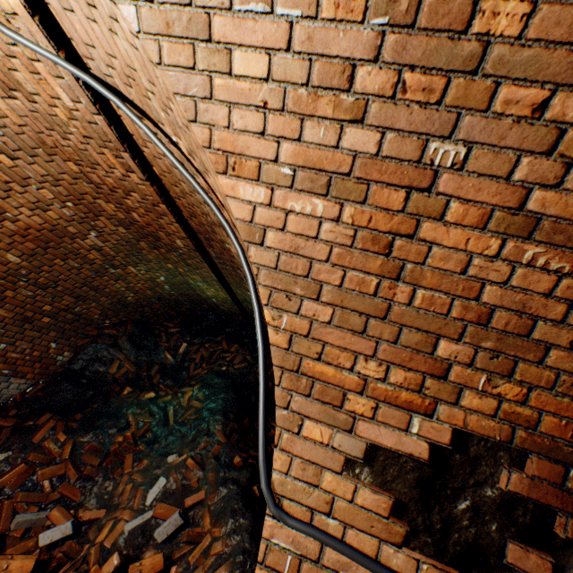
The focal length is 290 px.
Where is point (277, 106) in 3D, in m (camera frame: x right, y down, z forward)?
(-0.03, -0.71, 1.12)

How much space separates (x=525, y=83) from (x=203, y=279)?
443cm

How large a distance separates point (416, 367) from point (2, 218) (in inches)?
175

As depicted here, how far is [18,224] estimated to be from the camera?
3410 mm

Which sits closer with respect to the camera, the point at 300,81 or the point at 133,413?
the point at 300,81

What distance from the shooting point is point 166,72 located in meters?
1.19

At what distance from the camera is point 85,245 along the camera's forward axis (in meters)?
4.08

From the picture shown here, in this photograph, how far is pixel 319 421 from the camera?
1.37m

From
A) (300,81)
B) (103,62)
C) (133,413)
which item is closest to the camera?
(300,81)

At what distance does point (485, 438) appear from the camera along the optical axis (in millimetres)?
1235

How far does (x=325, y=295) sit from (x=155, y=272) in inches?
180

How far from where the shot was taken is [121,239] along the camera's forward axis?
4.12 metres

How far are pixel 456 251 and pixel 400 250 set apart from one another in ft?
0.68

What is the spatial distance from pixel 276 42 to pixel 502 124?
83cm

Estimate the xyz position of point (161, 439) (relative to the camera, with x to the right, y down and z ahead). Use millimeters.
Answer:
(-1899, 2321, 4355)

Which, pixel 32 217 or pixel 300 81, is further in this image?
pixel 32 217

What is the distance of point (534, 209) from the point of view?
103 centimetres

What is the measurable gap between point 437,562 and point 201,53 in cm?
228

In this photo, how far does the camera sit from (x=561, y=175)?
97 cm

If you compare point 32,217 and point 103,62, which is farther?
point 32,217

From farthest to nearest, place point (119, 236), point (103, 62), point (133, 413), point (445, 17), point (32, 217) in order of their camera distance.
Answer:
point (133, 413)
point (119, 236)
point (32, 217)
point (103, 62)
point (445, 17)

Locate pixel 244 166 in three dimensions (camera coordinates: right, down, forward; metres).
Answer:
(-0.18, -0.53, 1.26)

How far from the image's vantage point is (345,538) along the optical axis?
4.16ft
